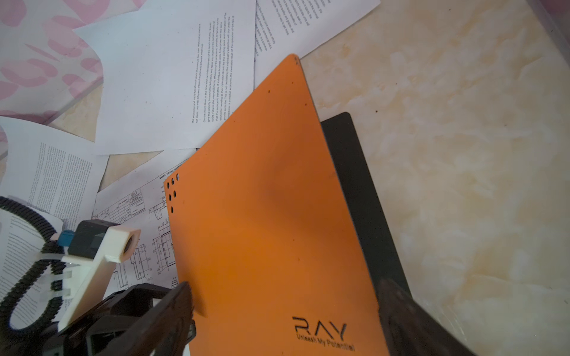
the sheet at column 175, row 51 distance to camera:
30.6 centimetres
side offset the sheet at column 175, row 51:
left by 16.2 centimetres
